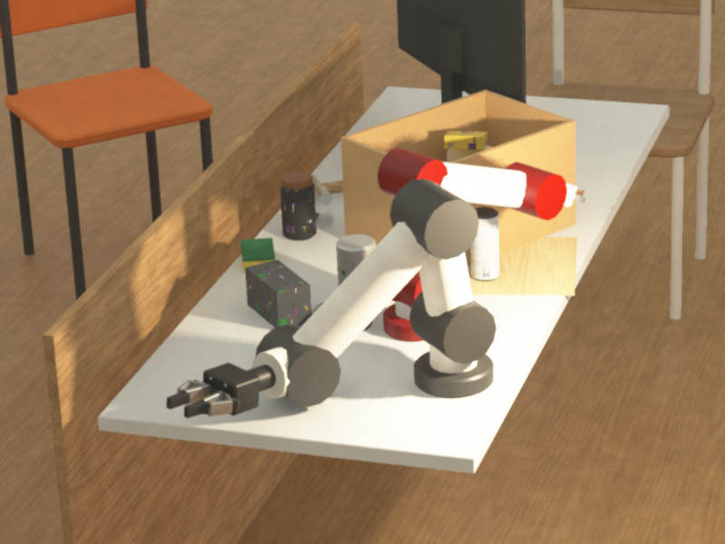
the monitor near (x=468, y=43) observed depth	4.97 metres
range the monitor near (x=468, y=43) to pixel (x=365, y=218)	0.57 metres
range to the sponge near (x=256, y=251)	4.57 metres
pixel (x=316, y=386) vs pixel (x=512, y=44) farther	Pixel (x=512, y=44)
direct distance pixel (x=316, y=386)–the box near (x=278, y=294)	0.34 metres
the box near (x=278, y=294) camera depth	4.27 metres
